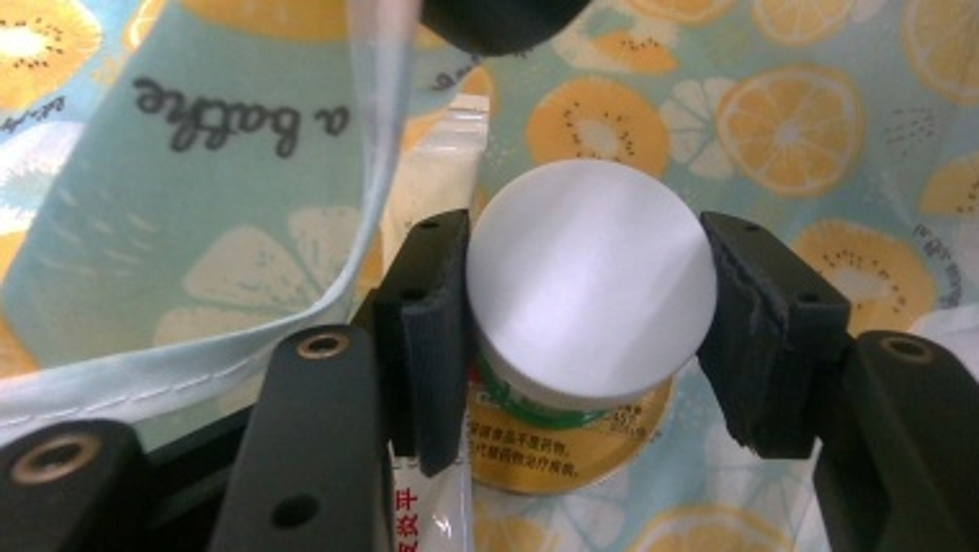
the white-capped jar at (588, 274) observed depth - 8 cm
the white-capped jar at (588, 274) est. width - 4 cm
